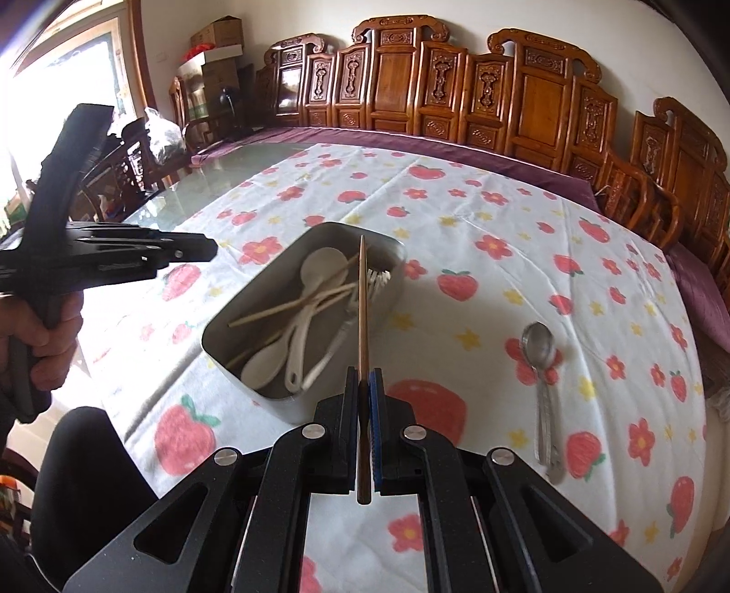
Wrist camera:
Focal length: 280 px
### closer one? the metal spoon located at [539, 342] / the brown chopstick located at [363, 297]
Going with the brown chopstick.

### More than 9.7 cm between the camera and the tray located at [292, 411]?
yes

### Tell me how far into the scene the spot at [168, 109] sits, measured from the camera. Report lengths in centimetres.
I'd estimate 124.5 cm.

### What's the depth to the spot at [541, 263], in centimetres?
That's 34.4 cm.

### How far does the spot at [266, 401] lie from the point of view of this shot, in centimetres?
Roughly 19.2 cm from the viewpoint.

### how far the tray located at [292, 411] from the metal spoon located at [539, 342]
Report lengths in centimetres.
Roughly 24.2 cm in a straight line.

